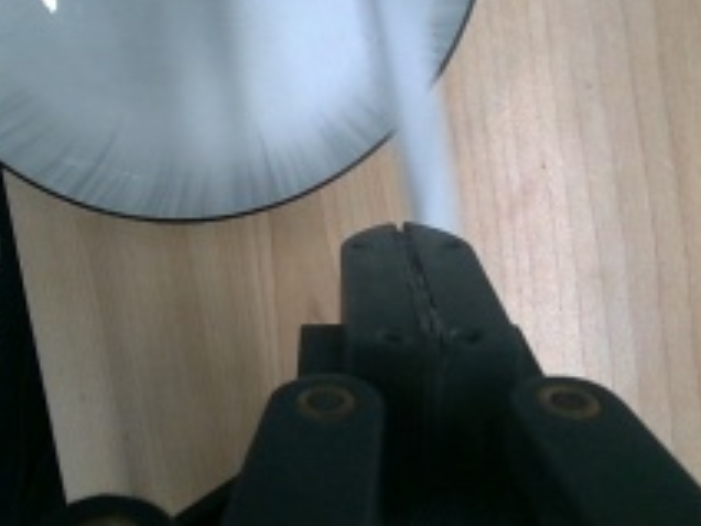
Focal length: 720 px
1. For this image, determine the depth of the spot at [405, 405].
It's about 80 millimetres away.
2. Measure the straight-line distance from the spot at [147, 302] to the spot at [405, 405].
187 millimetres
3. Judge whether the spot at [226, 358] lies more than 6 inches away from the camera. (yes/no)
Yes
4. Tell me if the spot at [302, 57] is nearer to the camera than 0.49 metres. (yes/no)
Yes
